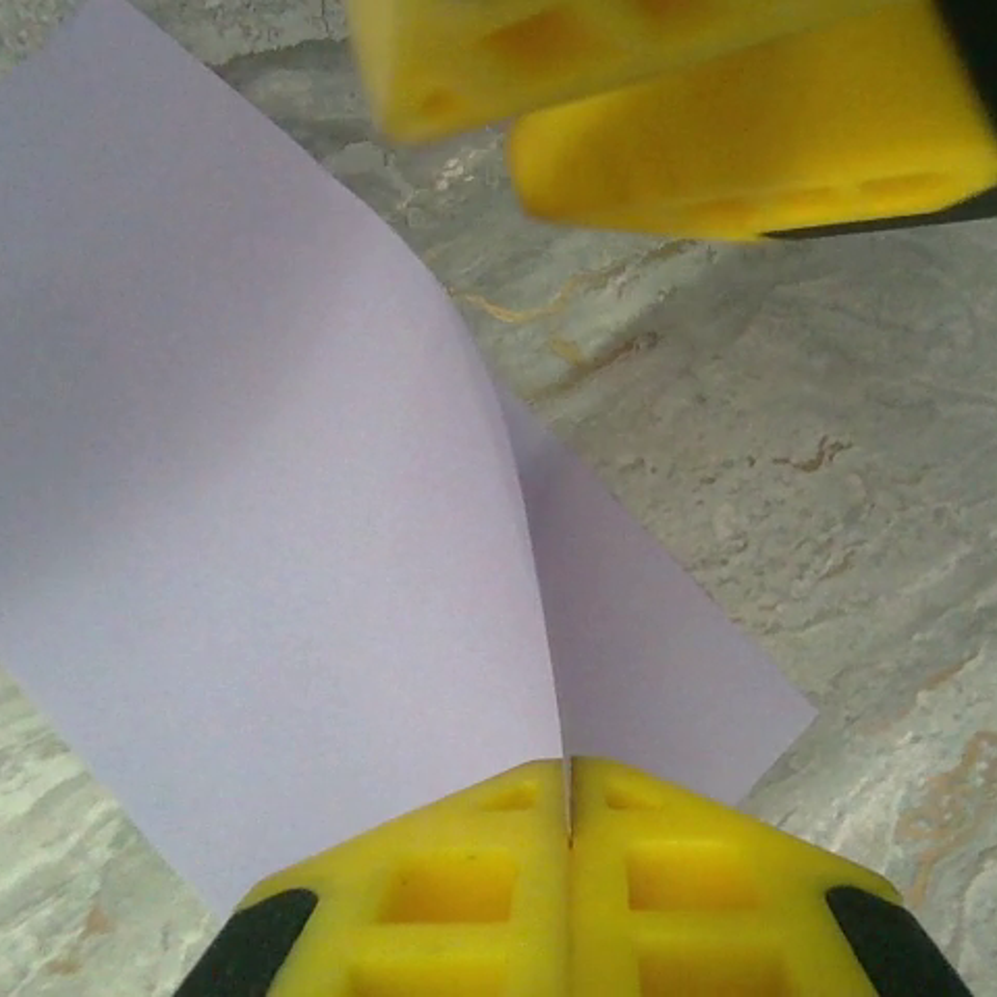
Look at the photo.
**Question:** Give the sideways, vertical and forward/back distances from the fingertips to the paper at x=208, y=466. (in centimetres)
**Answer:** Left: 6.6 cm / up: 1.3 cm / forward: 6.8 cm

